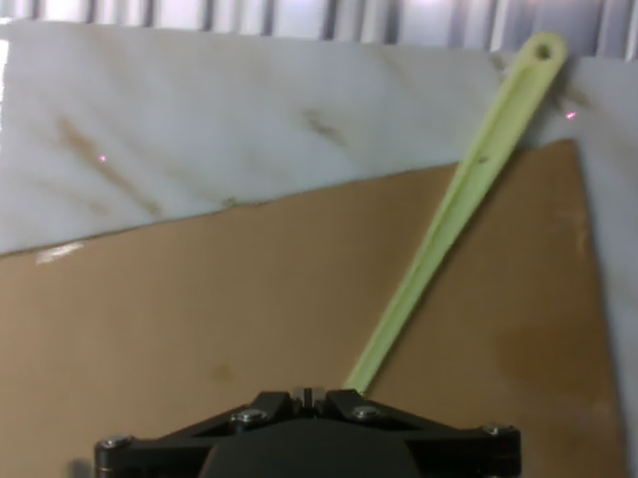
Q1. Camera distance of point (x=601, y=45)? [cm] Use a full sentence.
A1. Point (x=601, y=45) appears at a camera distance of 36.3 cm.

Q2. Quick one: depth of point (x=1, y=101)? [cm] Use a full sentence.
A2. The estimated depth of point (x=1, y=101) from the camera is 40.6 cm.

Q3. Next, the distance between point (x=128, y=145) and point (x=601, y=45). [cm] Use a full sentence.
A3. From point (x=128, y=145) to point (x=601, y=45) it is 30.4 cm.

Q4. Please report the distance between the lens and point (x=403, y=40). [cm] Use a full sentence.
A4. In camera coordinates, point (x=403, y=40) has a depth of 37.5 cm.

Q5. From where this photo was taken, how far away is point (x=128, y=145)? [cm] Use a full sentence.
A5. Point (x=128, y=145) lies at roughly 39.9 cm from the camera.

